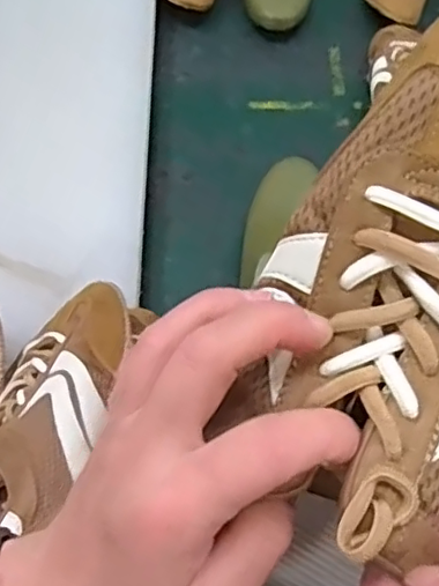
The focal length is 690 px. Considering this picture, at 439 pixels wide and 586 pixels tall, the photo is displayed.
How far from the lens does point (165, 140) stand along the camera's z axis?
824 millimetres

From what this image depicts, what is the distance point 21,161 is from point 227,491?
601 millimetres

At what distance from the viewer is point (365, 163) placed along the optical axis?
217mm

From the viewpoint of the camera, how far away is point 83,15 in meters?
0.83

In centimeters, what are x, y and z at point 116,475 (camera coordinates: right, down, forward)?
(-3.2, 5.7, 20.9)

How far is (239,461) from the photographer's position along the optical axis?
19.2 cm

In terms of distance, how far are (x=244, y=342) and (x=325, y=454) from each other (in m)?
0.04

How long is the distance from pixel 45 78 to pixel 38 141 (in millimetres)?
87

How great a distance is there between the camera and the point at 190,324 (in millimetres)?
215

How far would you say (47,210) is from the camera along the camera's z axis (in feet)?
2.35

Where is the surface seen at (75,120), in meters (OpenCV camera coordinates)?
(-0.155, -0.182, 0.754)

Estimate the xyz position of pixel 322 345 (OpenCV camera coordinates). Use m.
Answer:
(0.032, 0.017, 0.215)

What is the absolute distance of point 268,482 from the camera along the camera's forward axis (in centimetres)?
19.3

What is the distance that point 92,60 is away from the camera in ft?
2.63

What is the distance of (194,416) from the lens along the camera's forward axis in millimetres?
206
